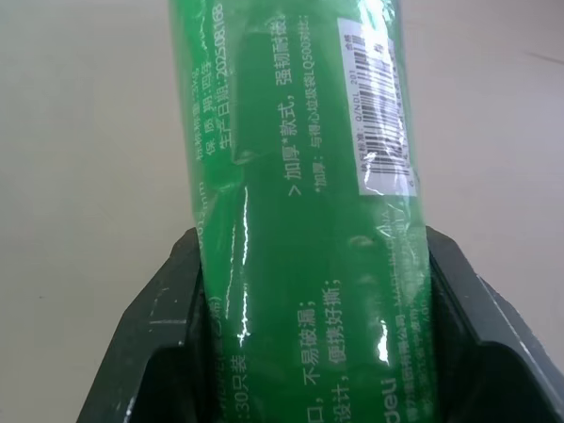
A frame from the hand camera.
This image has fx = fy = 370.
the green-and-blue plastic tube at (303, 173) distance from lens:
61 millimetres.
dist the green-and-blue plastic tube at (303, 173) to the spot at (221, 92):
21 millimetres.
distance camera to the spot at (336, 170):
62 millimetres.
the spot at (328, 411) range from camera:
58 millimetres.
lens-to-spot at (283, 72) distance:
63 millimetres.
